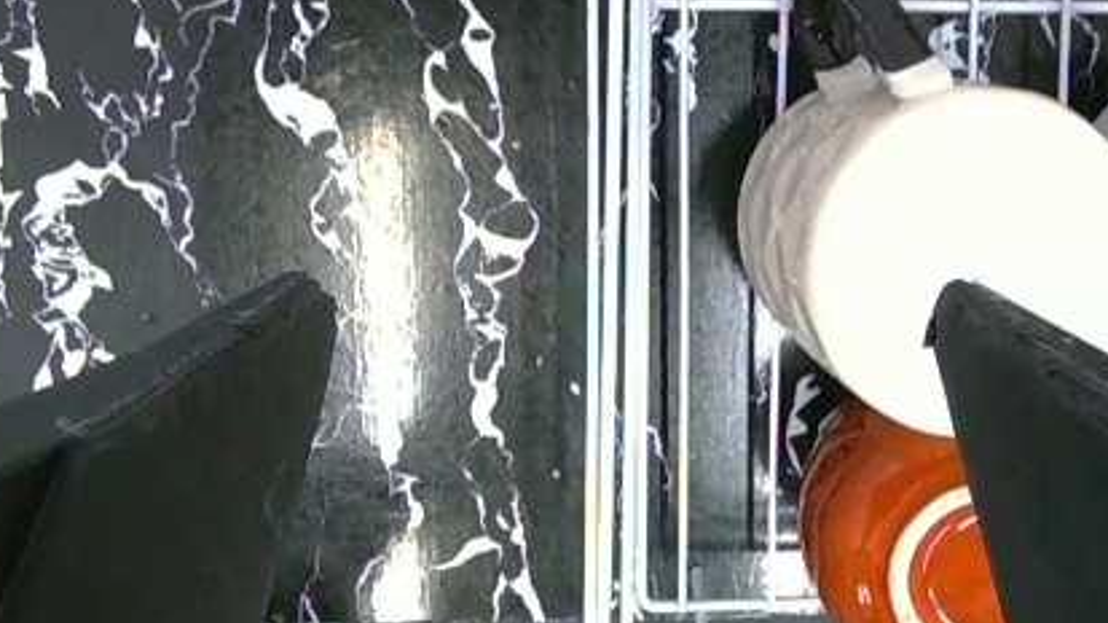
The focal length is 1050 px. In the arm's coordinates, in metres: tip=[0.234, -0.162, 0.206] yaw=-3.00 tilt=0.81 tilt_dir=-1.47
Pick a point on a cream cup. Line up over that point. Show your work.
Cream cup: pixel (956, 253)
Going straight down, the gripper lands at: (618, 196)
Offset right in the image ≈ 0.075 m
Offset up in the image ≈ -0.004 m
Image right, in the arm's axes = (cos(yaw), sin(yaw)) = (cos(-3.00), sin(-3.00)) = (-0.990, -0.141)
Image up, in the arm's axes = (-sin(yaw), cos(yaw)) = (0.141, -0.990)
Move = offset right * image right + offset up * image up = 0.075 * (-0.990, -0.141) + (-0.004) * (0.141, -0.990) = (-0.075, -0.007) m
Target = tip + move = (0.234, -0.162) + (-0.075, -0.007) = (0.159, -0.169) m
Distance to move = sqrt((-0.075)^2 + (-0.007)^2) = 0.075 m
Lined up before the move (within 0.02 m)? 0.075 >= 0.02, so no
